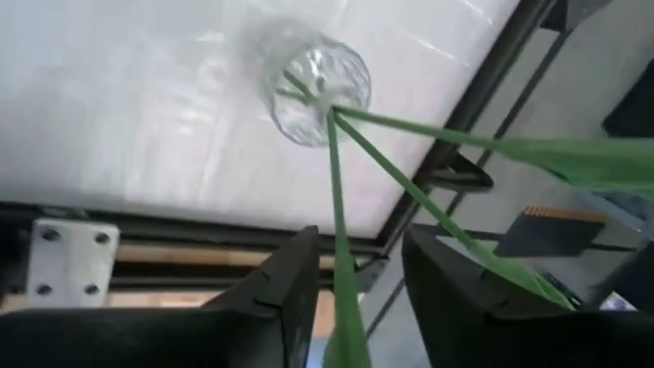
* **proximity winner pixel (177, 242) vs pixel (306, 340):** Pixel (306, 340)
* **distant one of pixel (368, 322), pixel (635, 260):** Pixel (635, 260)
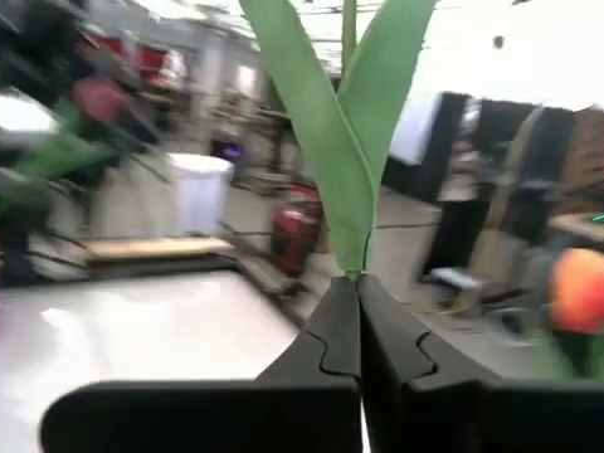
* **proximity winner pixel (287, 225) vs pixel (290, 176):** Pixel (287, 225)
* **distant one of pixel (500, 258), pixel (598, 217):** Pixel (500, 258)
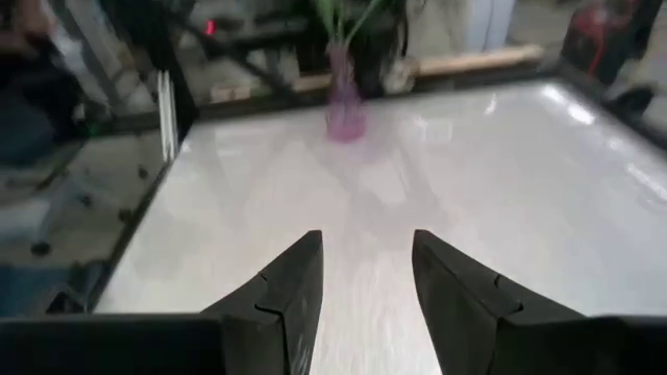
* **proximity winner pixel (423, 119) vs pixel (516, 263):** Pixel (516, 263)
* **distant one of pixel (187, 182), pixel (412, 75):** Pixel (412, 75)
